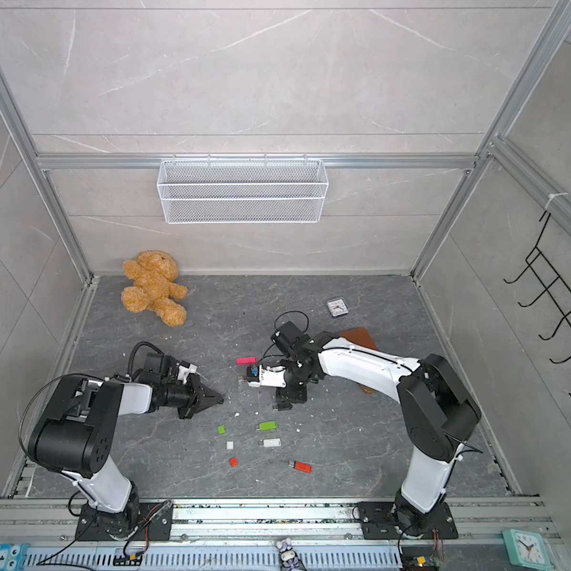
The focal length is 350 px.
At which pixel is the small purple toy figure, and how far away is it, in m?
(289, 560), 0.683 m
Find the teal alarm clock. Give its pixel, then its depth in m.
(526, 550), 0.702 m
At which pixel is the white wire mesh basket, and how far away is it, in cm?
(183, 197), 95.4 cm
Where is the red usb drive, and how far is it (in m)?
(303, 467), 0.821 m
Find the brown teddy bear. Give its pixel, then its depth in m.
(153, 273), 1.113 m
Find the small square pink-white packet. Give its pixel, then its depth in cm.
(338, 307), 111.2 cm
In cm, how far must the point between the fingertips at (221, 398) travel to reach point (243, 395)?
7.1
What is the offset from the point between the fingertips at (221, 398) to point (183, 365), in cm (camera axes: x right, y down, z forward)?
-10.2, -8.2, 2.2
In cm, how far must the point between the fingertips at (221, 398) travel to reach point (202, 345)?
20.2
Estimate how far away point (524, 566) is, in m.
0.686
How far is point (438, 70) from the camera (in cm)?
78.6
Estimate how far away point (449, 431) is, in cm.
48.7
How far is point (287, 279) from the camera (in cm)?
121.8
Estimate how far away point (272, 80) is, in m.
0.794
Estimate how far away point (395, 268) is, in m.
1.275
